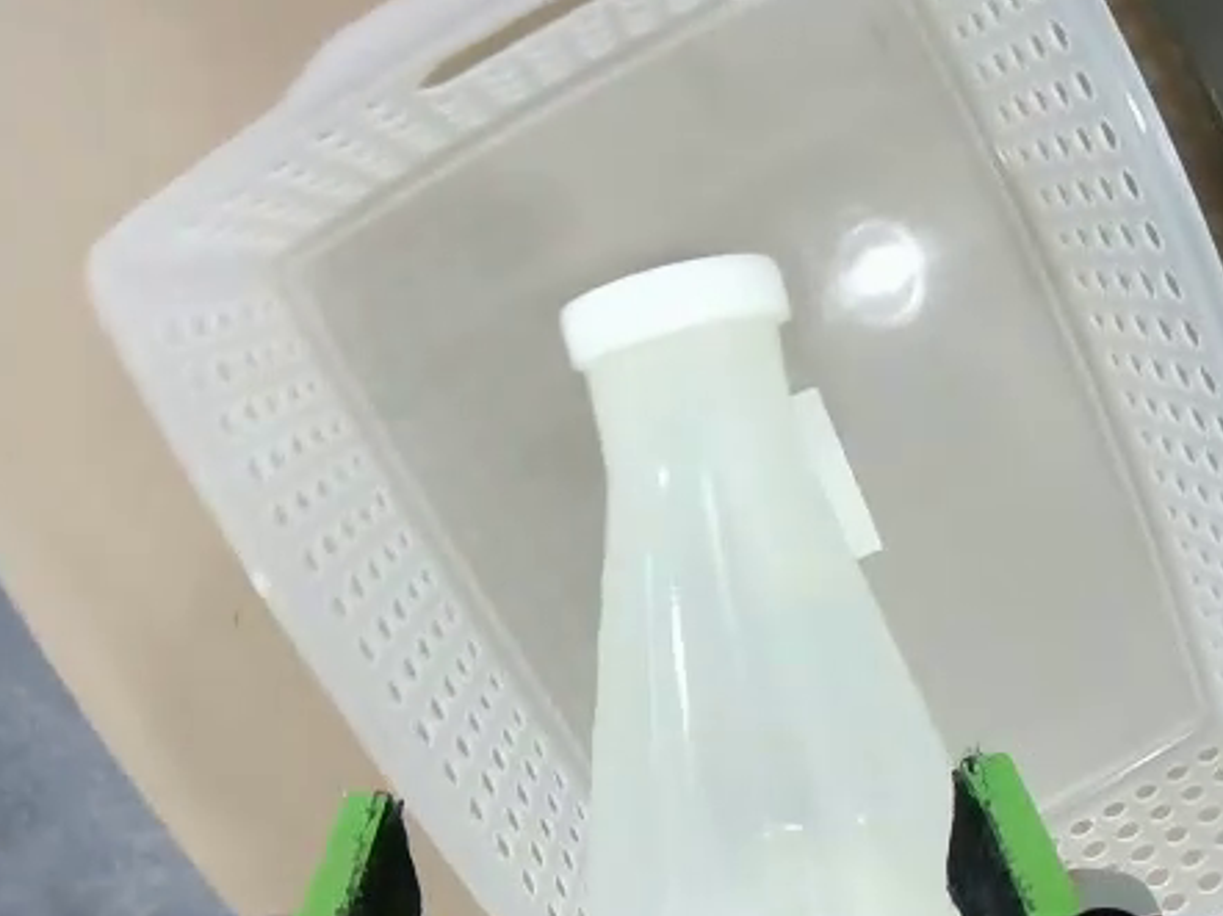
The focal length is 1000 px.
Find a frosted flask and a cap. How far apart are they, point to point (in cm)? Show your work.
Frosted flask: pixel (767, 828), depth ≈ 21.5 cm
Cap: pixel (712, 289), depth ≈ 20.3 cm
Offset across the image ≈ 11.7 cm
Depth offset = 21.5 - 20.3 = 1.2 cm
Straight-line distance = sqrt(offset across the image^2 + depth offset^2) = sqrt(11.7^2 + 1.2^2) = 11.8 cm
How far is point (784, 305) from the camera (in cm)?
21.4
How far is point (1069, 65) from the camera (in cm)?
18.2
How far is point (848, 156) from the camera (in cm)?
24.2
